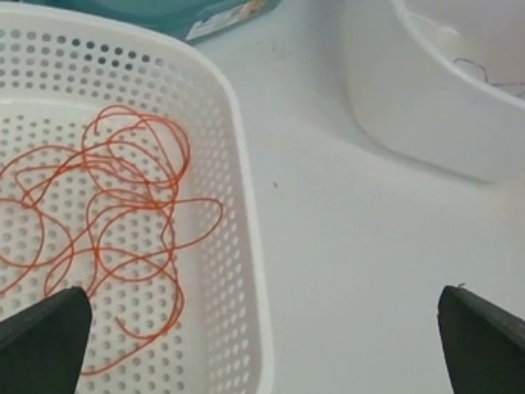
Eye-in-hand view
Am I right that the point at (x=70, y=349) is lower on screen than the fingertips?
yes
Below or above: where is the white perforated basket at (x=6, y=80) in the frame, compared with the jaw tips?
above
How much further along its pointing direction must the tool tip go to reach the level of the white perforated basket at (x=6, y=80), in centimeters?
34.2 centimeters
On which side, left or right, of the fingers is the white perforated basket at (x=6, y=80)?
left
